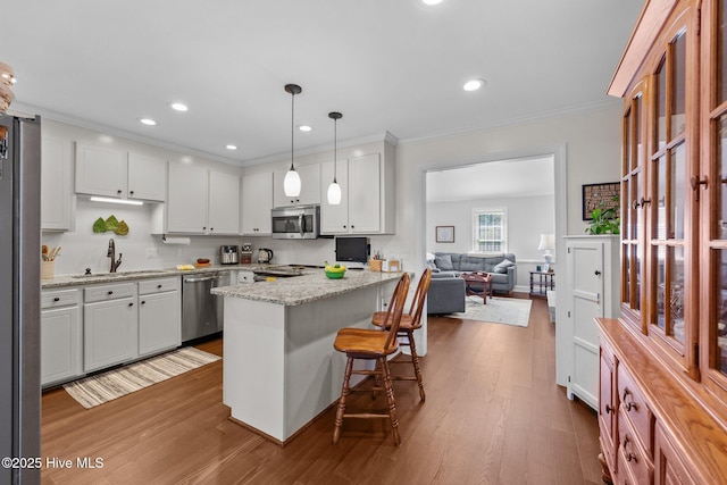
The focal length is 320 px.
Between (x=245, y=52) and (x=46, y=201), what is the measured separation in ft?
8.08

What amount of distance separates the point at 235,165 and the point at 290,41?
3.22 metres

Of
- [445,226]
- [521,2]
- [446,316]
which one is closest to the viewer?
[521,2]

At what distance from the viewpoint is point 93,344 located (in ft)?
9.64

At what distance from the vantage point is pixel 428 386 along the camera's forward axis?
2.77 meters

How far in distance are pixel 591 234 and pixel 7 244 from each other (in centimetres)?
321

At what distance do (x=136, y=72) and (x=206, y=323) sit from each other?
2836 mm

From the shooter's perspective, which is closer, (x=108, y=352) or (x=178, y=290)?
(x=108, y=352)

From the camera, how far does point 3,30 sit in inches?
70.8

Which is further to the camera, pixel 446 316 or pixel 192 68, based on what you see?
pixel 446 316

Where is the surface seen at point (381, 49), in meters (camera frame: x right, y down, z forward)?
(0.11, -1.20, 1.98)

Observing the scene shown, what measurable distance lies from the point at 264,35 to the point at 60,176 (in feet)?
8.60

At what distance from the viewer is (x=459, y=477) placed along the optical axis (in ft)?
5.60

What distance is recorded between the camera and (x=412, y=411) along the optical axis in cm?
236

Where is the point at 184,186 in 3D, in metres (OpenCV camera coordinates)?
(-2.28, -0.71, 4.04)

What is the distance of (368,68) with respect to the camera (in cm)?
221

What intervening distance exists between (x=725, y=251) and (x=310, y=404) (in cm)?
221

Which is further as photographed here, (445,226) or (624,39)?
(445,226)

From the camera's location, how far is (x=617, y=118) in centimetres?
264

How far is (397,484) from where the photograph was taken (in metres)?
1.66

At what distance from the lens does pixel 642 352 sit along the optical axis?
128cm

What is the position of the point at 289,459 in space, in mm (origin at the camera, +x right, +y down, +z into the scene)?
(-433, 1263, 1848)

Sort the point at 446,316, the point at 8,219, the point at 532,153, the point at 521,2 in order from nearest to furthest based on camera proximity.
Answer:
the point at 8,219, the point at 521,2, the point at 532,153, the point at 446,316
